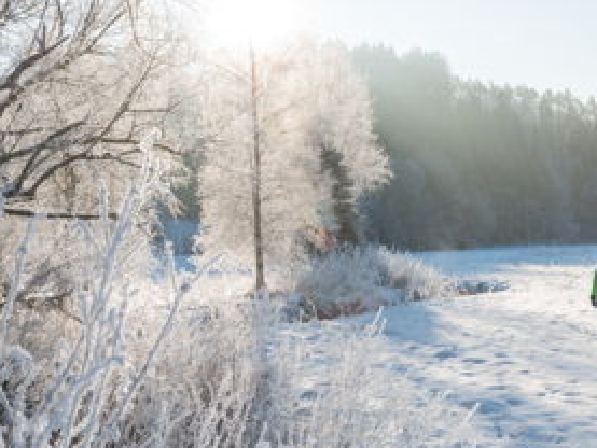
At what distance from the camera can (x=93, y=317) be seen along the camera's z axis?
1.14 meters

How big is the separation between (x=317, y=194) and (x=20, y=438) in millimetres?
20806

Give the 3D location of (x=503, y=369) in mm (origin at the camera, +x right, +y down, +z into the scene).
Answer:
(2016, 1411, 7251)

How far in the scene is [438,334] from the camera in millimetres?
10252

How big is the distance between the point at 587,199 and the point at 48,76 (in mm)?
79026

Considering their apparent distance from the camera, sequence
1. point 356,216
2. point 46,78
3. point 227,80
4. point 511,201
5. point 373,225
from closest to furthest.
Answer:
1. point 46,78
2. point 227,80
3. point 356,216
4. point 373,225
5. point 511,201

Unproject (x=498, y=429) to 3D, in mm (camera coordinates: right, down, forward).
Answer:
(1330, 1350, 4914)

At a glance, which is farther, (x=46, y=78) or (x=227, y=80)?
(x=227, y=80)

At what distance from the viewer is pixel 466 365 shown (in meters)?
7.66

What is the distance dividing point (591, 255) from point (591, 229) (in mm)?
33861

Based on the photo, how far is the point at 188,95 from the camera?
491 cm

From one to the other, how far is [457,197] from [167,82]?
204 ft

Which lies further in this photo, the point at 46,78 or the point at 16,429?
the point at 46,78

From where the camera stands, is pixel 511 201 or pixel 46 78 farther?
pixel 511 201

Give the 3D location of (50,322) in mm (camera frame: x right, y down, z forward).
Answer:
(-1534, 594, 4541)

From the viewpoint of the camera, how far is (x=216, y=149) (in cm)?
2056

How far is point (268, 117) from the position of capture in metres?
19.9

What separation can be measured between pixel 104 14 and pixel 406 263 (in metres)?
16.6

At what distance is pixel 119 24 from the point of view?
164 inches

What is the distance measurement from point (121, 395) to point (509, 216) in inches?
2828

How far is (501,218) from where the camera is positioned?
6946cm

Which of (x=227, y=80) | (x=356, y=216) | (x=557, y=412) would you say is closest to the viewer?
(x=557, y=412)

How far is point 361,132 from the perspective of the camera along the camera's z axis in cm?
2425
